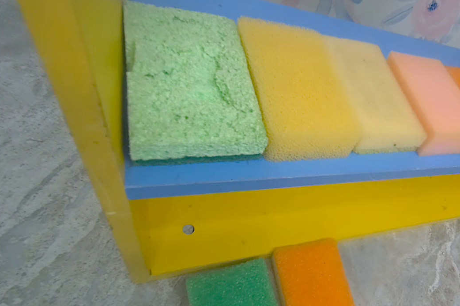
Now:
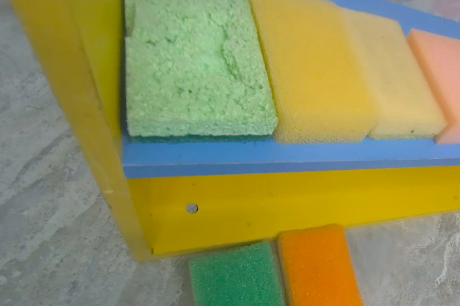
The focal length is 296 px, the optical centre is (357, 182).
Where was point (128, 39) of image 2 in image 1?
[129, 74]
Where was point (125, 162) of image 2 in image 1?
[127, 185]
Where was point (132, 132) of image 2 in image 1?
[133, 156]
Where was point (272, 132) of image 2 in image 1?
[263, 151]
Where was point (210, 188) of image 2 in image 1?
[206, 209]
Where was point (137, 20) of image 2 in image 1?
[136, 56]
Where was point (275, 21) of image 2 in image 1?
[263, 51]
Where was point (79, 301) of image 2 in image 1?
out of view
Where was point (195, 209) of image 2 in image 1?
[192, 229]
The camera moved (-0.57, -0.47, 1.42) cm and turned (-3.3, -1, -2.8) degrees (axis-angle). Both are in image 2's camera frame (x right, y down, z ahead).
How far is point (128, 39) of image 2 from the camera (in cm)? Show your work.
Same point in image 1: (129, 74)
Lens distortion: small, but non-square pixels can throw off triangulation
Estimated depth ≈ 15.1 cm
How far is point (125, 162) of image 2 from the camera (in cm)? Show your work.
Same point in image 1: (127, 185)
Lens distortion: small
Corrected for the turn = (127, 185) rotated by (3.3, 1, 2.8) degrees = (135, 157)
Parallax in x = 135 - 125 = 10 px
Pixels from centre = 135 - 357 = -222 px
Depth = (focal length * move right - pixels from centre * move ahead) / parallax = (296 * (-0.57) - (-222) * 1.42) / 10 = (-168.72 - (-315.24)) / 10 = 146.52 / 10 = 14.7 cm
